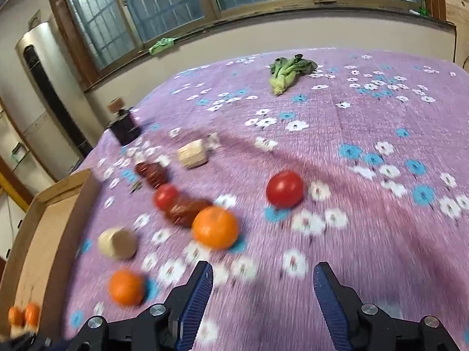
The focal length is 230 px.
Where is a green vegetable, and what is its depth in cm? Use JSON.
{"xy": [285, 71], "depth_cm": 34.4}
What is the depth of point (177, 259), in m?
0.185
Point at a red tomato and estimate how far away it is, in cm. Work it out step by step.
Location: (285, 188)
Edge pixels: (266, 189), (304, 189)
Apparent span = 304 − 266 = 38 px
Physical span ≈ 3.0 cm
Depth = focal length × physical span ÷ apparent span = 230 × 3.0 ÷ 38 = 18.2 cm
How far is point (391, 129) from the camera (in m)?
0.227
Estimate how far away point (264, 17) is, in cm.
87.6
